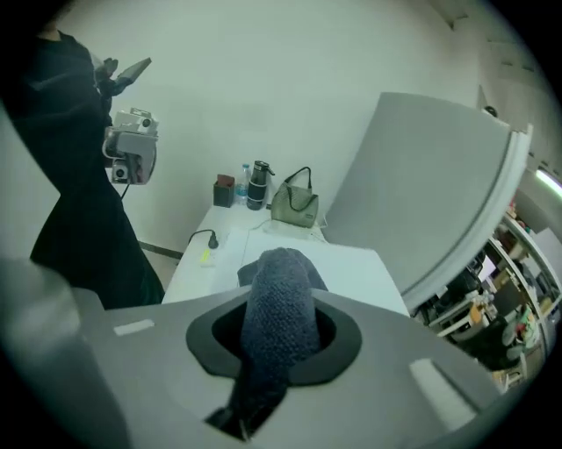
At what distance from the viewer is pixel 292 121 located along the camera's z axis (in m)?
0.520

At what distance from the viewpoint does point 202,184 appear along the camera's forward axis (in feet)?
2.203

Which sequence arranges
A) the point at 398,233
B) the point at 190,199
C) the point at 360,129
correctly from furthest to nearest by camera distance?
the point at 190,199 > the point at 360,129 > the point at 398,233

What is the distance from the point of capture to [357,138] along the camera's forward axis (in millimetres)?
554

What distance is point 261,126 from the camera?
0.529m

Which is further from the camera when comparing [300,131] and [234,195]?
[234,195]

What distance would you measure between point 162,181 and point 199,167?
295 mm

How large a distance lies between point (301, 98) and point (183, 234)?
113.8cm

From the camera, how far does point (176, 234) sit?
883 millimetres

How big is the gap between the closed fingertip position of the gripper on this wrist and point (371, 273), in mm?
190

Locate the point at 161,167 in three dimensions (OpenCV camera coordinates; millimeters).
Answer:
(-693, -306, 592)

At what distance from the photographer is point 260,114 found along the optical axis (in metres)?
0.496

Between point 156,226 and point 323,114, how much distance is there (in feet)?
4.410

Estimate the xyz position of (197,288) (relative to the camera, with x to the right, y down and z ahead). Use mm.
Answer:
(-235, 194, 319)

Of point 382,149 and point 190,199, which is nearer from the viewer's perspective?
point 382,149

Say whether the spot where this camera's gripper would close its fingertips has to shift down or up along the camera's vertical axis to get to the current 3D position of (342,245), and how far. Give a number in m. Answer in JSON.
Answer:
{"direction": "down", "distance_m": 0.061}

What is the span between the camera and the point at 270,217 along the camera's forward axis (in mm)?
694

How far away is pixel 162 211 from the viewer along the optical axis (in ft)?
2.499

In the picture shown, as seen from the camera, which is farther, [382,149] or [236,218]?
[236,218]

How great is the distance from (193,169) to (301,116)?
60.8 centimetres

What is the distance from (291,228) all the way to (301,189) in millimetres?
212

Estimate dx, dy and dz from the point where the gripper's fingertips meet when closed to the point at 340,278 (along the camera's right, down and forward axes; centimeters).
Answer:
(9.3, 3.0, 6.4)

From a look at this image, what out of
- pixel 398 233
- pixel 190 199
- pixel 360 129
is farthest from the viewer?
pixel 190 199

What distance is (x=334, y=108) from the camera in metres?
0.480

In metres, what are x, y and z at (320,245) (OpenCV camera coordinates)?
(0.070, 0.044, 0.225)

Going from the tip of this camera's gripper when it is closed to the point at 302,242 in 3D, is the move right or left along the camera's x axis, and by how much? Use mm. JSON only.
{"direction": "right", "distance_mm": 45}

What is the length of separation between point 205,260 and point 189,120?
0.647 meters
